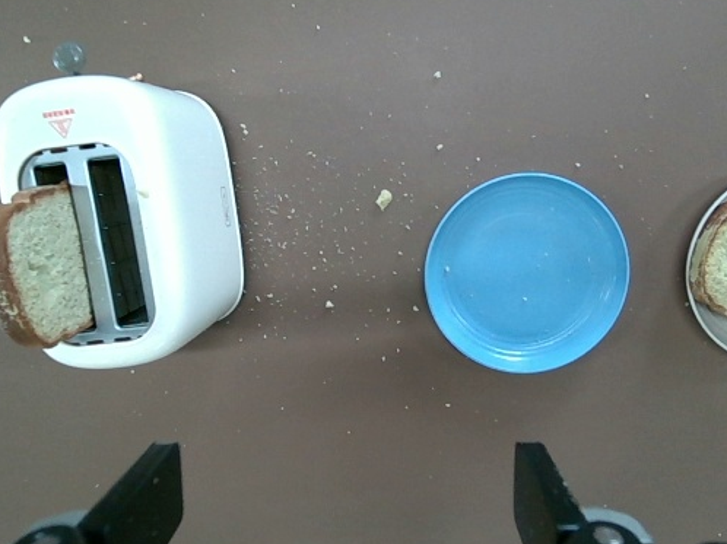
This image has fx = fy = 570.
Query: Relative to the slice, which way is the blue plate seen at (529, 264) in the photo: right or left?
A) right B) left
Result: A
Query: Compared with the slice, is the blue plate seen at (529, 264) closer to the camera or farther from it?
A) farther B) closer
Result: A
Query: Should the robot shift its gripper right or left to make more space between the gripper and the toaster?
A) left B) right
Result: B
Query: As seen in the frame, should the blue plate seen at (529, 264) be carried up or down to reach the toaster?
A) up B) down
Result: A
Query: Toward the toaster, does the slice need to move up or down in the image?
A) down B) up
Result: B
